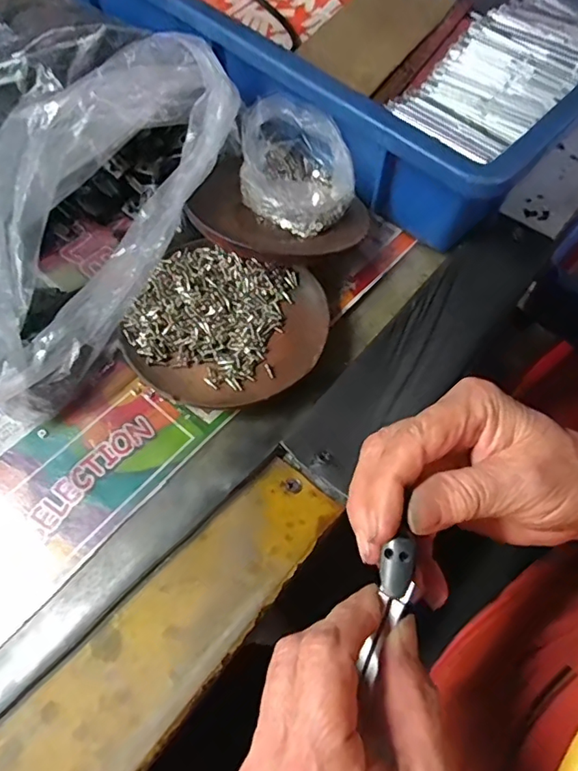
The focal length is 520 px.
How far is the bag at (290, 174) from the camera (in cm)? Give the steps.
Opposite edges: (297, 100), (297, 236)
Real size ≈ 8.6 cm
Apparent size = 236 − 100 = 136 px
Depth = focal length × real size ÷ apparent size = 520 × 8.6 ÷ 136 = 32.9 cm
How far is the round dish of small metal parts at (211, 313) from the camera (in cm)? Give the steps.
Opposite edges: (120, 324), (330, 324)
Real size ≈ 12.1 cm
Apparent size = 330 − 120 = 210 px
Depth = focal length × real size ÷ apparent size = 520 × 12.1 ÷ 210 = 30.0 cm
